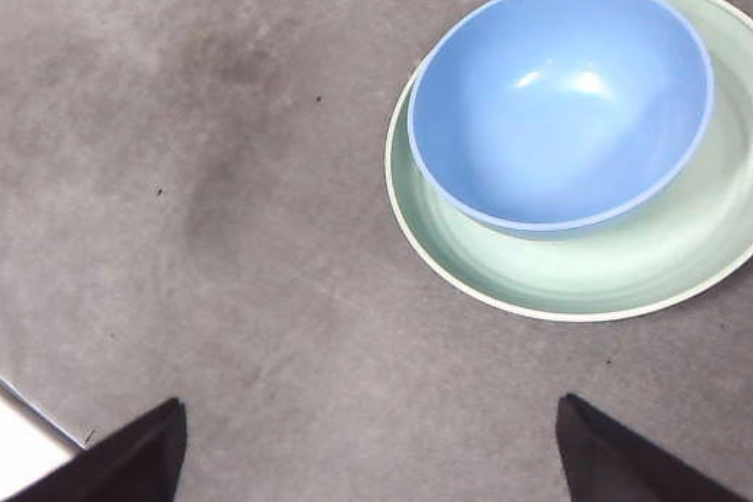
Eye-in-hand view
Which image direction, left or right, takes a centred tool away from the green plate at column 708, row 247? left
Which side of the green plate at column 708, row 247 would you tap to send it toward the middle of the picture, right or left? right
Suppose the image is cut down the middle and the two halves trade places. Would the part of the blue bowl at column 560, row 102 then sit in the left-hand half? yes
